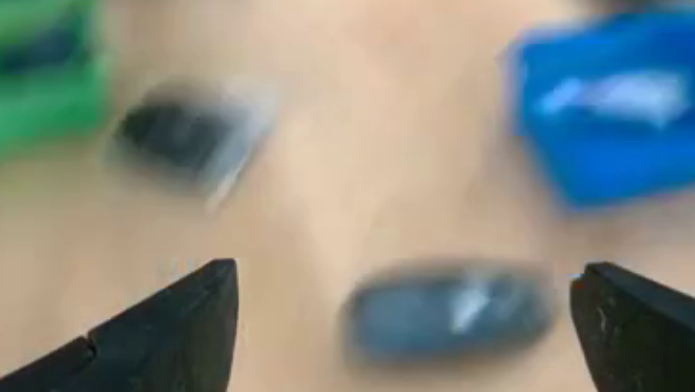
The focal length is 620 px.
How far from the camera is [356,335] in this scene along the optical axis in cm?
30.1

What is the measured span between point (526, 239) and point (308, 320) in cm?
13.9

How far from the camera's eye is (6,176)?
0.396m

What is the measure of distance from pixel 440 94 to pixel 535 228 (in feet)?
0.416

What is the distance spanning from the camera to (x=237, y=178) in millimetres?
398

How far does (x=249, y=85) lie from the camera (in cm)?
45.4

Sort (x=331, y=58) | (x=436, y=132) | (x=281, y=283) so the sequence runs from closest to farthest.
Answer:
(x=281, y=283) < (x=436, y=132) < (x=331, y=58)

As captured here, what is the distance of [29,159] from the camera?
1.330ft

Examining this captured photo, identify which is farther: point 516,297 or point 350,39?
point 350,39

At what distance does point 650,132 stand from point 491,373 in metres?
0.217

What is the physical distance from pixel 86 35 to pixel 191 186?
0.425ft

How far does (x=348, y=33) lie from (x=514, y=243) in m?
0.223

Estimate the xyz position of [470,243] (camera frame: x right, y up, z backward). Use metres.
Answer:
(0.073, -0.028, -0.371)

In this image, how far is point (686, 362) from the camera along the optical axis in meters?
0.077

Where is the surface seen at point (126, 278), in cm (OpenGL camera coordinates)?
(-12.6, -4.7, -35.2)

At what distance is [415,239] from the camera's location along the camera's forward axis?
0.372 metres

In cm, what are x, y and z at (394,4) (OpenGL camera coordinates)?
(3.9, 16.1, -51.7)

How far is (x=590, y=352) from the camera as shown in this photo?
10.0 cm

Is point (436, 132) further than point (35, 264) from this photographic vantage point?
Yes

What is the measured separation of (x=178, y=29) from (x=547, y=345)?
14.23 inches

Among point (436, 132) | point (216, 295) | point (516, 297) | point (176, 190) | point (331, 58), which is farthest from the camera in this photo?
point (331, 58)

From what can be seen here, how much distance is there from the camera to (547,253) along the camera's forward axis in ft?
1.203

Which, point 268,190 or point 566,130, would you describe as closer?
point 566,130
